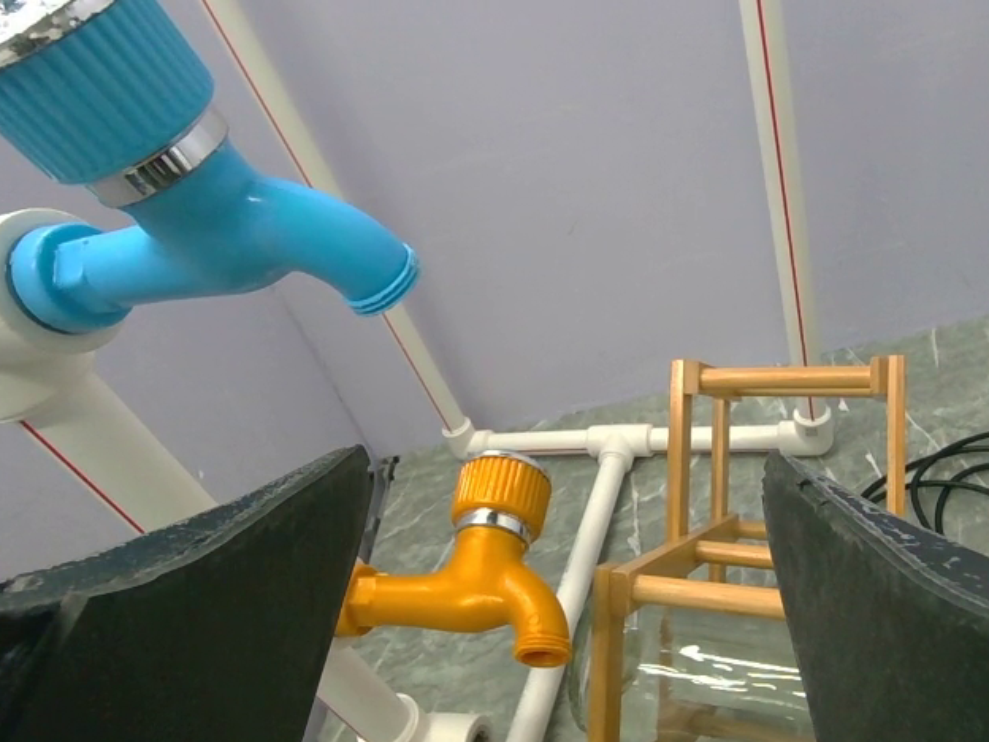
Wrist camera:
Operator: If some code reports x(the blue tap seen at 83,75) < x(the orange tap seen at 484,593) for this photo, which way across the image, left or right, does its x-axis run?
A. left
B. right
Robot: B
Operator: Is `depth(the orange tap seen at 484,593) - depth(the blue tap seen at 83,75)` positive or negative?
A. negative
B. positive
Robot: B
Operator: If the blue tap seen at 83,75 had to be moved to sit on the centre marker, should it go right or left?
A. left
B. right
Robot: B
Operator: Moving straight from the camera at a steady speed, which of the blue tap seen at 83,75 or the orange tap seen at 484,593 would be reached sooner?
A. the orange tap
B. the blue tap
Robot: B
